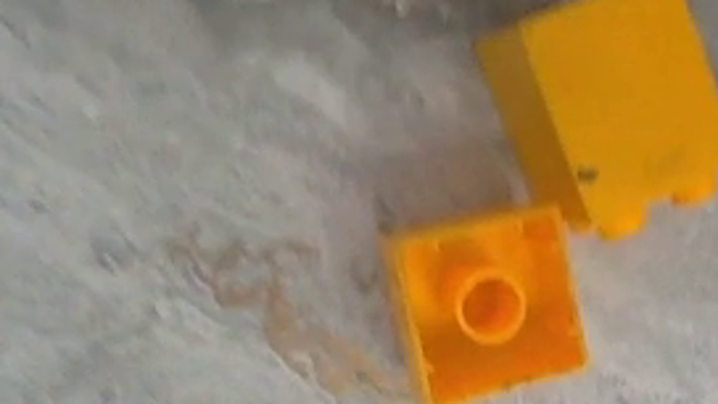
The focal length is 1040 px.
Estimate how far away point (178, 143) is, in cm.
19.5
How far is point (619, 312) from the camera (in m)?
0.22
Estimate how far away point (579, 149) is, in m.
0.18
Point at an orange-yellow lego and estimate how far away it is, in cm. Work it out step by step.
Pixel: (605, 88)
Endpoints: (573, 1), (648, 204)
Apparent size = sqrt((648 - 573)^2 + (204 - 1)^2) = 216 px
Physical size: about 3.8 cm
Depth = focal length * physical size / apparent size = 1040 * 3.8 / 216 = 18.3 cm
